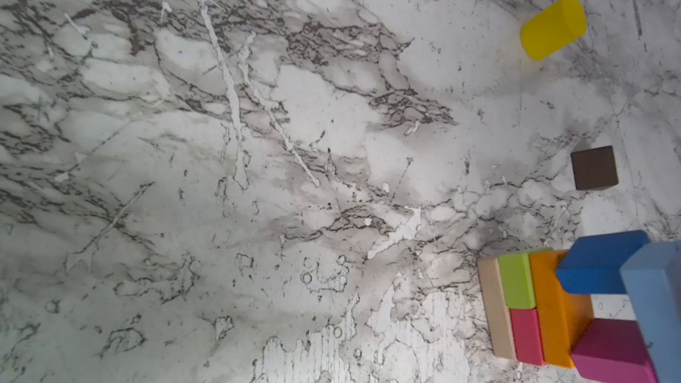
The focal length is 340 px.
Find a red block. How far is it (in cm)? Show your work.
Pixel: (527, 340)
Opposite edges: (523, 310), (531, 363)
Apparent span = √((531 - 523)² + (363 - 310)²) = 54 px
Real span ≈ 2.9 cm
Depth = focal length · real span / apparent span = 340 · 2.9 / 54 = 18.3 cm
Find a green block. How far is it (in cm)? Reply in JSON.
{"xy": [514, 263], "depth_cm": 20.1}
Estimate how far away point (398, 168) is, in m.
0.205
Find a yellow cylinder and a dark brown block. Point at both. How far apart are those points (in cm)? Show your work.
Yellow cylinder: at (558, 24), depth ≈ 24.8 cm
Dark brown block: at (593, 162), depth ≈ 27.5 cm
Gap in the image plane ≈ 9.9 cm
Depth gap = 27.5 - 24.8 = 2.7 cm
Distance = √(gap in the image plane² + depth gap²) = √(9.9² + 2.7²) = 10.3 cm
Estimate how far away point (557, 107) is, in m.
0.280
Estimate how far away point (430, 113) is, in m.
0.221
